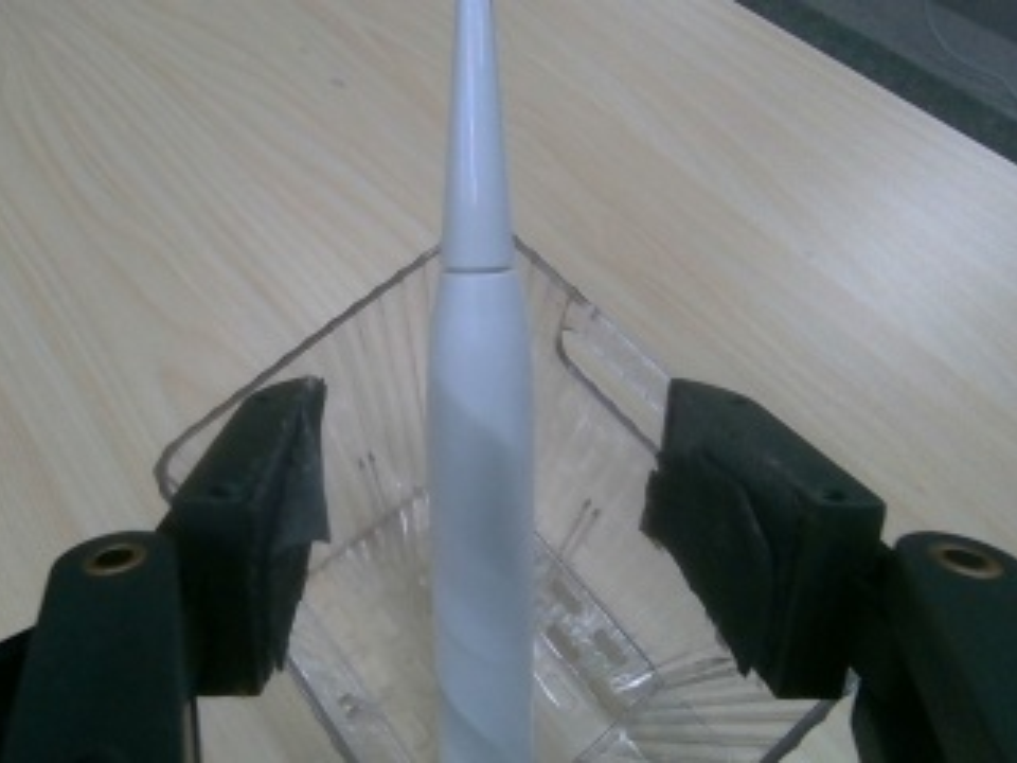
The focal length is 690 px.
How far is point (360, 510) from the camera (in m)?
0.222
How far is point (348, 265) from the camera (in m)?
0.295
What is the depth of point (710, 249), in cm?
29.5
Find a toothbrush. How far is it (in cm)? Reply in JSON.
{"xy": [478, 344], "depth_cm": 13.6}
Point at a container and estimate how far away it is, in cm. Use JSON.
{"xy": [640, 697], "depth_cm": 21.1}
